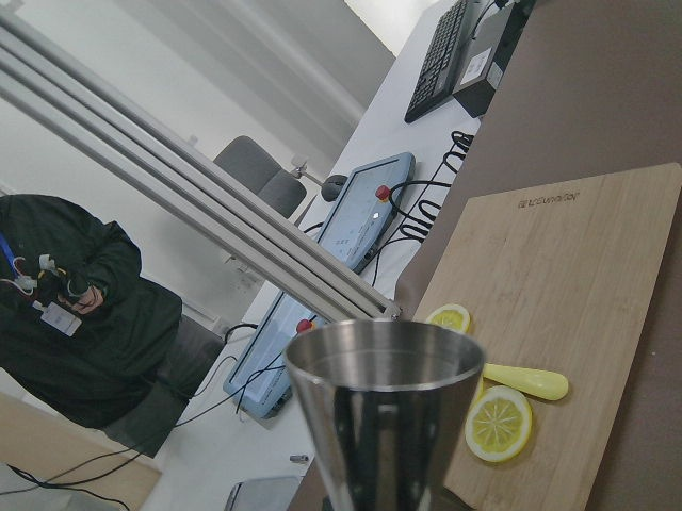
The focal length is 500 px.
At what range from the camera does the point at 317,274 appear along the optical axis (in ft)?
1.798

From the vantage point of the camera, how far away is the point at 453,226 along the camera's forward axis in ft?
2.113

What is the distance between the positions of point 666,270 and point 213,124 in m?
2.448

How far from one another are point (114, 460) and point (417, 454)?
99.8cm

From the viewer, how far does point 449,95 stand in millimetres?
1126

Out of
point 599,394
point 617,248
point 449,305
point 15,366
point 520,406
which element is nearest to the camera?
point 599,394

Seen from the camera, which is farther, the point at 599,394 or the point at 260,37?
the point at 260,37

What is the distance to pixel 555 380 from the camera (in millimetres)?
385

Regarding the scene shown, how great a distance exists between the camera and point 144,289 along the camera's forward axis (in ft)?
5.419

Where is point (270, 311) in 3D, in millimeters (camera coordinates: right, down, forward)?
(-156, 116, 1080)

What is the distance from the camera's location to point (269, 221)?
1.717ft

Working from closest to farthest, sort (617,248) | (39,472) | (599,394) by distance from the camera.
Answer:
(599,394) < (617,248) < (39,472)

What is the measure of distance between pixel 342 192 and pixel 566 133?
0.653m

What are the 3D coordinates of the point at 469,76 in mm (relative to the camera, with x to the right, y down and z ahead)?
(248, -354, 961)

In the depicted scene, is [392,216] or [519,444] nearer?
[519,444]

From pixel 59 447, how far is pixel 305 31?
205.5 centimetres

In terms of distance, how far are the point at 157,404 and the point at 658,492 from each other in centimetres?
147.9

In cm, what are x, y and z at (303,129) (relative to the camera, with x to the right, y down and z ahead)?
(-22.1, -74.5, 285.7)

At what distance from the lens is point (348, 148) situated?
142.7 cm

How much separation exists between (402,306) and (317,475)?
21.9 centimetres

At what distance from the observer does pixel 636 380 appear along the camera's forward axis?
36.4 centimetres

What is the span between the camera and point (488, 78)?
91.6cm
